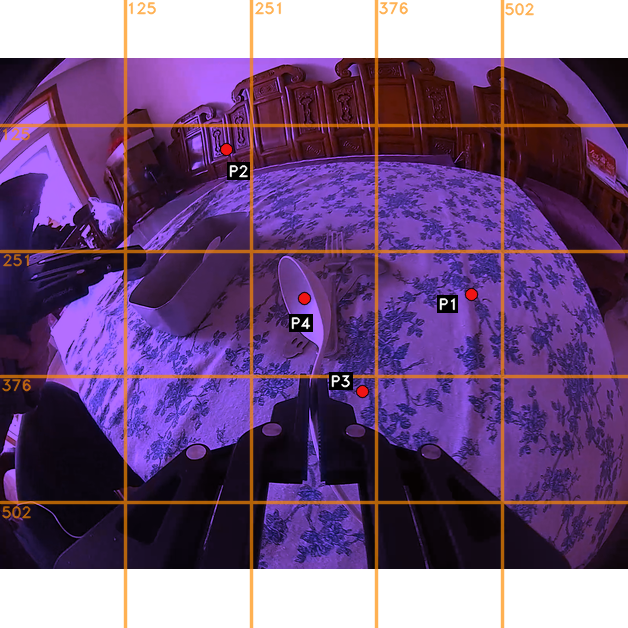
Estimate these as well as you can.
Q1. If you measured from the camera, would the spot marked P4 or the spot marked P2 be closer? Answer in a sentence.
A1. The spot marked P4 is nearer the lens.

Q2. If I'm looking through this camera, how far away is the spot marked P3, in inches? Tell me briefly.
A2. 7.2 inches from the camera.

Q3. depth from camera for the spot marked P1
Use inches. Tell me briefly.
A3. Looks like 8.5 inches.

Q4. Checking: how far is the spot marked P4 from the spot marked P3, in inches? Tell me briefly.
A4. About 3.4 inches.

